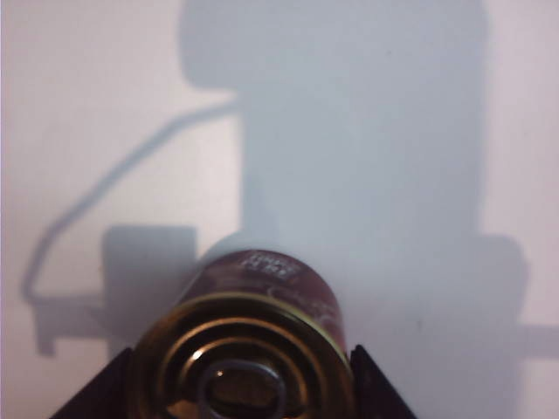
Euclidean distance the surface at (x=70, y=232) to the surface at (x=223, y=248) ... 4.9 cm
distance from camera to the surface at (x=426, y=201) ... 11.6 cm
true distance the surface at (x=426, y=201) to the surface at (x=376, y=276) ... 2.7 cm
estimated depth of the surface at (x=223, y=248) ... 12.4 cm
